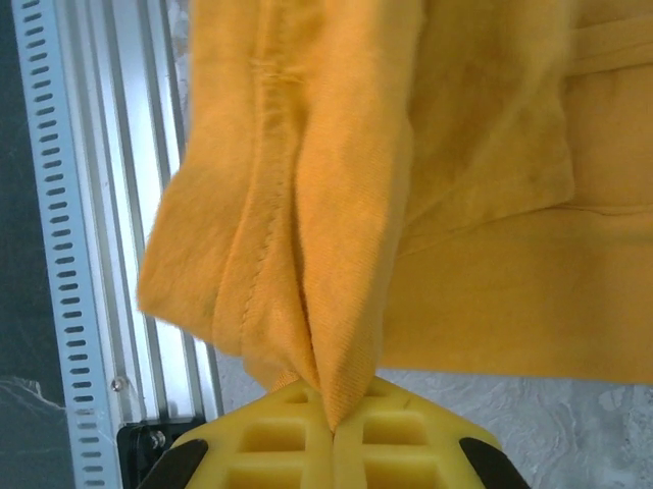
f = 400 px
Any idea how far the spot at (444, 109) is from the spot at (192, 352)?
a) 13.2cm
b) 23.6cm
b
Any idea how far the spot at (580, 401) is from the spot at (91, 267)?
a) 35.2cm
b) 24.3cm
a
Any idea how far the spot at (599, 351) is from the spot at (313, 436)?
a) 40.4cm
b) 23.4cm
b
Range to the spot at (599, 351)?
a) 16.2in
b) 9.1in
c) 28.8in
b
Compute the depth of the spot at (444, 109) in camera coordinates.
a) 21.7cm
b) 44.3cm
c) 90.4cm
a
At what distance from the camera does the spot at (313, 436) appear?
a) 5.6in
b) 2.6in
b
